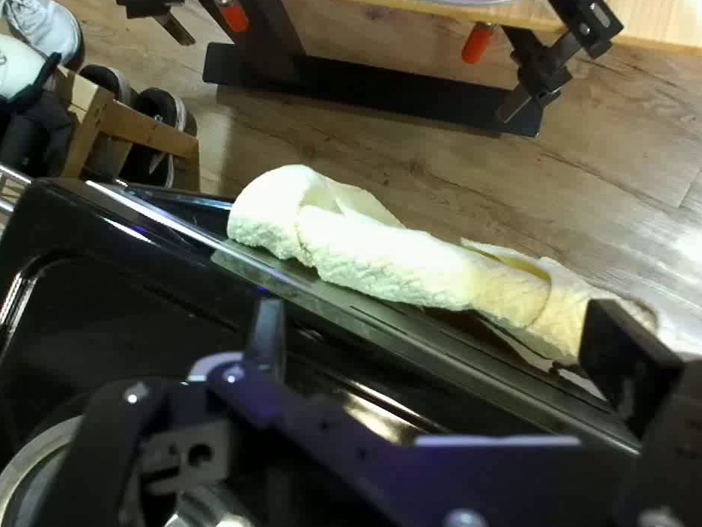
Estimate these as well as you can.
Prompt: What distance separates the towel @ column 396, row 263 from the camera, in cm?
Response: 33.4 centimeters.

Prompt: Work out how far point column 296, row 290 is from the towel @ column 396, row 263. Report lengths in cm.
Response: 7.2 centimeters.

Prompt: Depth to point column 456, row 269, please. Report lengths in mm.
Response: 334 millimeters.

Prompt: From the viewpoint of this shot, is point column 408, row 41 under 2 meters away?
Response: Yep.

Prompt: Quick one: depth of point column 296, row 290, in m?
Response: 0.291 meters.

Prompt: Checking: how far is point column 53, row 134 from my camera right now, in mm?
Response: 689 millimeters.

